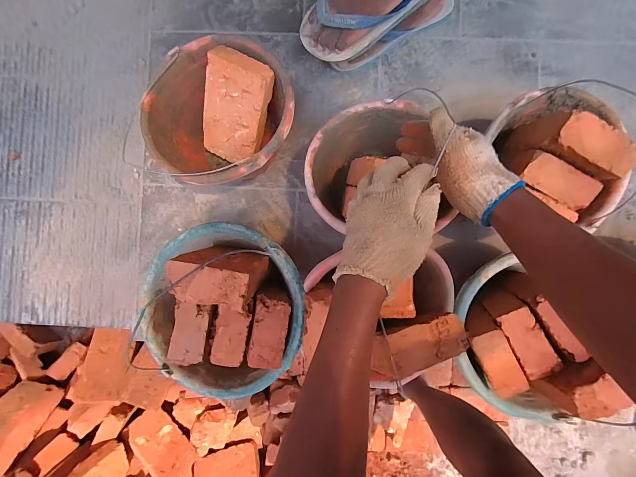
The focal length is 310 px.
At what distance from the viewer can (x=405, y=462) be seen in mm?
1028

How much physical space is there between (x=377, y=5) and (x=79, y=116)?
701 millimetres

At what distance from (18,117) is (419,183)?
923 mm

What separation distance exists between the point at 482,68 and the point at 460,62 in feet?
0.161

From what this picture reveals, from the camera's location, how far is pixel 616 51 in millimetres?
643

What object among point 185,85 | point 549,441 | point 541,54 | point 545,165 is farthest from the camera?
point 549,441

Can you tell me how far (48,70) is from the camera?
73.4 centimetres

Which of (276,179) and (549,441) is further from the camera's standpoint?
(549,441)

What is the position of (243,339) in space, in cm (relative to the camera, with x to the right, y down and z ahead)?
(-11.0, 14.9, 46.2)

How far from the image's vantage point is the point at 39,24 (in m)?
0.734

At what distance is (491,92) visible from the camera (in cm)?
66.6

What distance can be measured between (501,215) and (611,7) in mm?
671

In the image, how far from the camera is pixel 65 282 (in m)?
0.734

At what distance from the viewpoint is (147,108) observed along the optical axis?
1.656 ft

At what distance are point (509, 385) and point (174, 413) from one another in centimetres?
84.3

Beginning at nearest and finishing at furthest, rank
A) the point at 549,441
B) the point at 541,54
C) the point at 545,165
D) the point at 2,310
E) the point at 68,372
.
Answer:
the point at 545,165 → the point at 541,54 → the point at 2,310 → the point at 68,372 → the point at 549,441

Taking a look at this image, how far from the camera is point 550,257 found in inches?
11.80

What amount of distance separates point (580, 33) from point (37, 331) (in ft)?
5.227

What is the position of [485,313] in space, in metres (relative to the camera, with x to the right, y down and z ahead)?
(0.274, 0.124, 0.515)

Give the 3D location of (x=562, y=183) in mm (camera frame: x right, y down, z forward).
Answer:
(354, -80, 454)

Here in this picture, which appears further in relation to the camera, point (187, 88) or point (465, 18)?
point (465, 18)

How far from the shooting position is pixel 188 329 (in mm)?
434

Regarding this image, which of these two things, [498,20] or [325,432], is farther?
[498,20]
